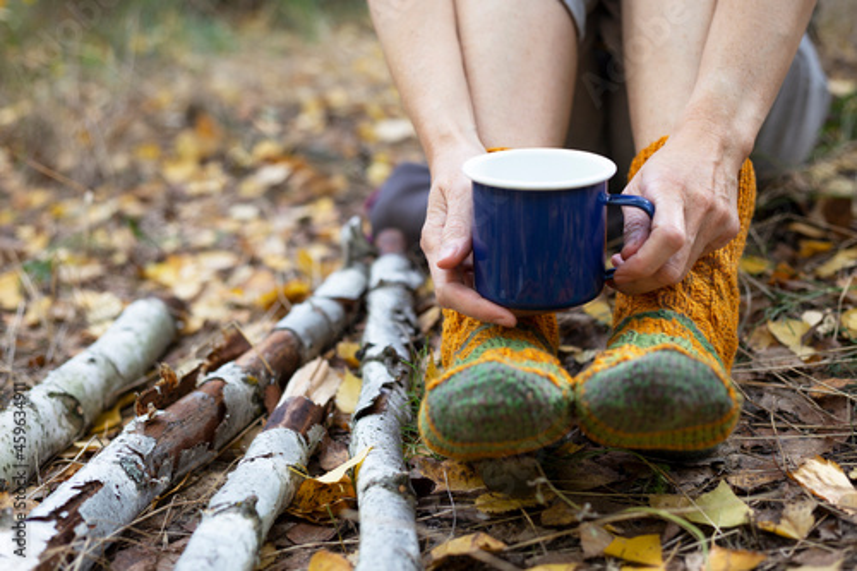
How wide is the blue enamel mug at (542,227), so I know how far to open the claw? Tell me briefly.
About 100 mm across.
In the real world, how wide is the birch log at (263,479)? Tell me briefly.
Around 39 mm, I'd say.
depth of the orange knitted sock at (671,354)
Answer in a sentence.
It's roughly 642 mm from the lens.
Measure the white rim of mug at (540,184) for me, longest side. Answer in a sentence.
It's about 93 mm long.
